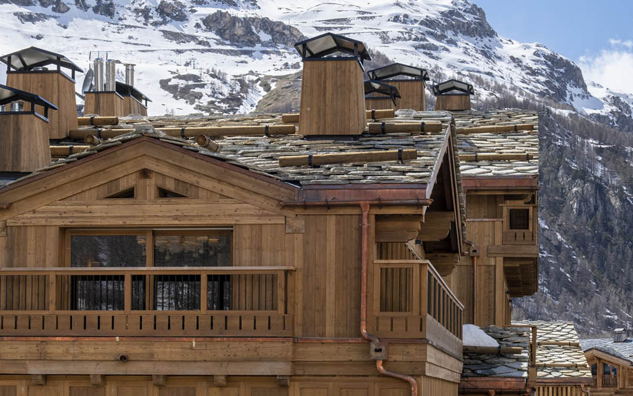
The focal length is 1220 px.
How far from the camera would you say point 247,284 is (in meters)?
17.6

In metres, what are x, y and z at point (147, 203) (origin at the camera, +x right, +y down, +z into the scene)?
(-2.51, 0.08, 18.07)

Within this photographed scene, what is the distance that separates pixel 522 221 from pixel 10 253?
14.9 m

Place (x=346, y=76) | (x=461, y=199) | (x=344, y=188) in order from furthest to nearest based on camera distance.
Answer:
(x=461, y=199)
(x=346, y=76)
(x=344, y=188)

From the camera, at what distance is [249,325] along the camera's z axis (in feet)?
56.6

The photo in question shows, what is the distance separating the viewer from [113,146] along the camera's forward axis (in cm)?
1808

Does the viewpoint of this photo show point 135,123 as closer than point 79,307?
No

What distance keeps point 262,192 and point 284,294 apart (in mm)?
1526

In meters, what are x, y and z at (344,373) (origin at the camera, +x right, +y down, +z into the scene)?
(0.39, 2.48, 17.21)

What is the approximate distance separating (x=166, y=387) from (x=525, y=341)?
11.2 meters

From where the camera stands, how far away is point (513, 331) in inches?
1099

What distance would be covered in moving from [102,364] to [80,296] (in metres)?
1.27

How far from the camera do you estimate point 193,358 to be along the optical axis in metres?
17.5

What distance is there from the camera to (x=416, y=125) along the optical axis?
20.4 meters

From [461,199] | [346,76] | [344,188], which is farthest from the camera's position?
[461,199]

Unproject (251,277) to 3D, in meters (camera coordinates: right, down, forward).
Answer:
(-0.94, 1.15, 17.62)

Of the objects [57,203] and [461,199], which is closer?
[57,203]

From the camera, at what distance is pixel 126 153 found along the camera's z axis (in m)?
18.1

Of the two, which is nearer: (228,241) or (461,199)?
(228,241)

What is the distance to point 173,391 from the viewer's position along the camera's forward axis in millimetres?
17758

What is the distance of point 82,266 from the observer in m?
18.5

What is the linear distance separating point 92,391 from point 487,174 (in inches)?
501

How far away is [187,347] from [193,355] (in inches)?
6.0
